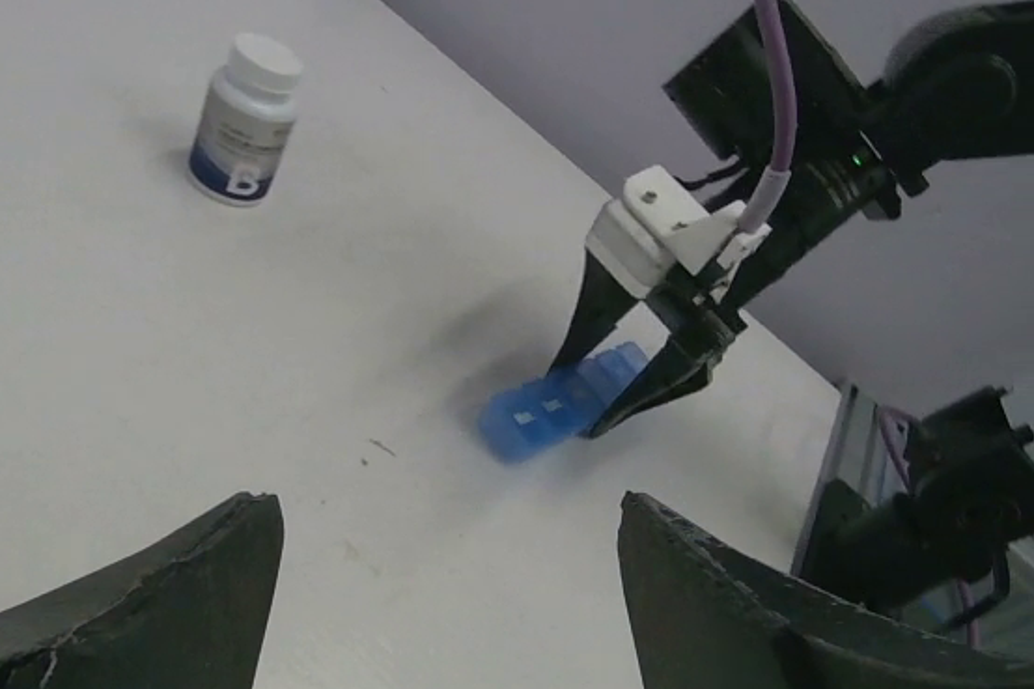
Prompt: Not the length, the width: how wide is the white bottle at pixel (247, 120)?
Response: 4.7 cm.

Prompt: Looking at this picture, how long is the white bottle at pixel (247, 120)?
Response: 9.4 cm.

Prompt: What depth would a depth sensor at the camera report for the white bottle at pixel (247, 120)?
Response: 40.3 cm.

